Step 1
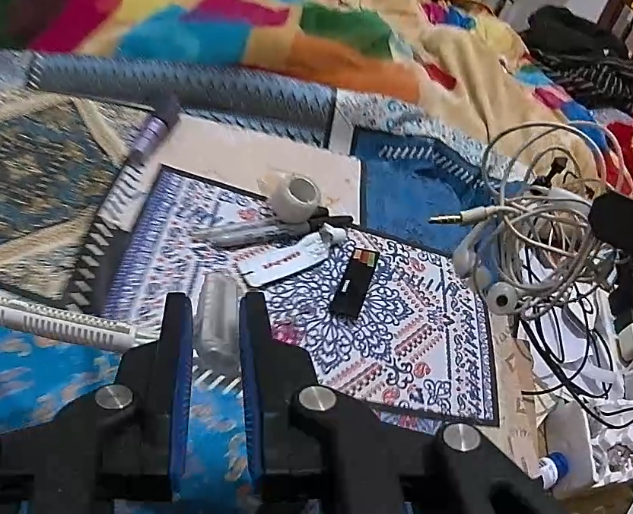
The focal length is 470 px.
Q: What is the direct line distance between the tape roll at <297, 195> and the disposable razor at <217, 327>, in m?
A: roughly 0.282 m
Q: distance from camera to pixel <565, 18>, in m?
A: roughly 1.169 m
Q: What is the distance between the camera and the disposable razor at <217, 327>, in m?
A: roughly 0.117 m
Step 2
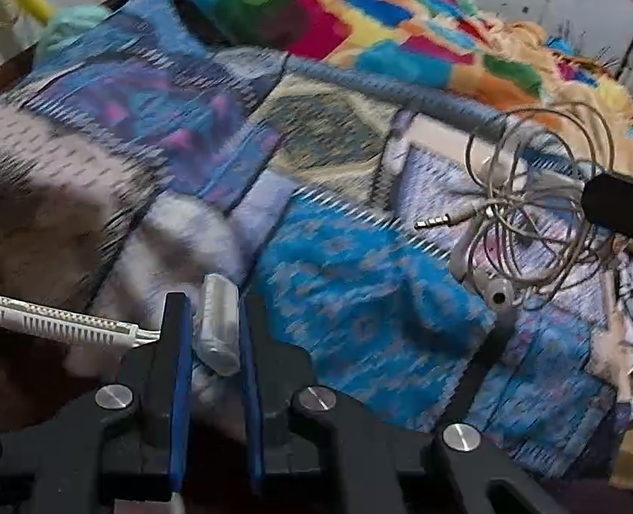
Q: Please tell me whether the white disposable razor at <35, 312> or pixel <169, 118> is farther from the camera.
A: pixel <169, 118>
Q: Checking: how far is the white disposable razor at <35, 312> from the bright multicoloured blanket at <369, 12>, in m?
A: roughly 0.938 m
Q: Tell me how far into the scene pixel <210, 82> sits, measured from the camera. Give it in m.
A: roughly 0.542 m
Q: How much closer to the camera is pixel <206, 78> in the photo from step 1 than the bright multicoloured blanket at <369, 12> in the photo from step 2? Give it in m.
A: 0.364 m
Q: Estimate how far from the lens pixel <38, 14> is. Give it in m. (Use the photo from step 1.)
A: roughly 0.488 m
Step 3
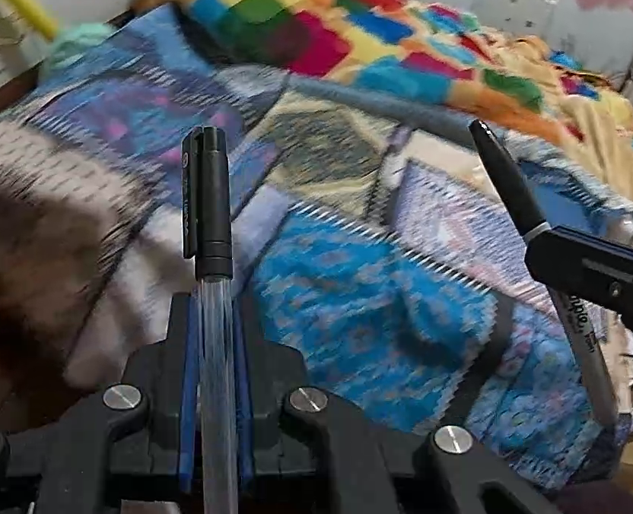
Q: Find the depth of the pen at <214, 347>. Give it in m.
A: roughly 0.110 m
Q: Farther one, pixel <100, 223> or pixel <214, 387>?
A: pixel <100, 223>
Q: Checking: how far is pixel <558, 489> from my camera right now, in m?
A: roughly 0.461 m
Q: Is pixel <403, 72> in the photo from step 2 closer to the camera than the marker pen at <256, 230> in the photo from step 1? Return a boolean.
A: false
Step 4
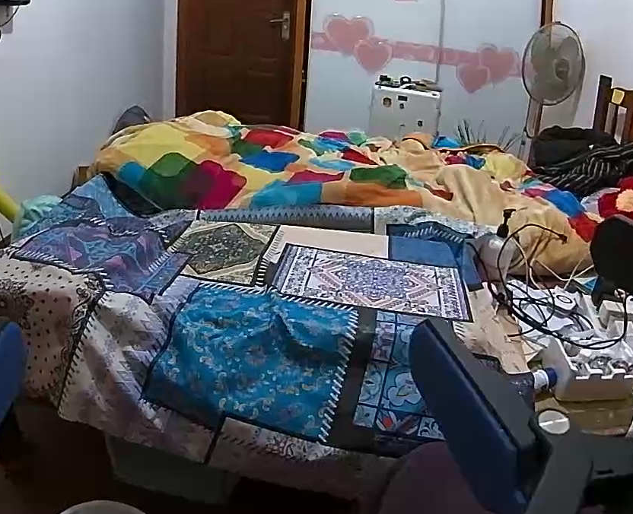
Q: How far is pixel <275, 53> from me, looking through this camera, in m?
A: roughly 2.982 m
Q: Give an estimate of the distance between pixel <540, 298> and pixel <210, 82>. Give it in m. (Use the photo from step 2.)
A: roughly 0.474 m
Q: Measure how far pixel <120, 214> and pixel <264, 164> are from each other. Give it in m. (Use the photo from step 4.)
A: roughly 0.404 m
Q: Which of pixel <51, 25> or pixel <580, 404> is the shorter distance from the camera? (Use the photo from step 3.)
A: pixel <580, 404>
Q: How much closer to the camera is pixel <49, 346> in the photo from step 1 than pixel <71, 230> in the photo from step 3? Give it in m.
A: 0.105 m
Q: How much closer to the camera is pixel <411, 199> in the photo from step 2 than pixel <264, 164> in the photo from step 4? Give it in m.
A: 0.698 m
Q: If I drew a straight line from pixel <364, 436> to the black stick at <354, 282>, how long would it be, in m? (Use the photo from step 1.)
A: roughly 0.307 m
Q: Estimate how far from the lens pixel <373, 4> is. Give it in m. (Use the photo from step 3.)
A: roughly 1.022 m
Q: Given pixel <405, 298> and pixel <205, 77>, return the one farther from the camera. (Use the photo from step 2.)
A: pixel <205, 77>
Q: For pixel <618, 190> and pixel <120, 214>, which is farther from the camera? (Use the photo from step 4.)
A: pixel <618, 190>
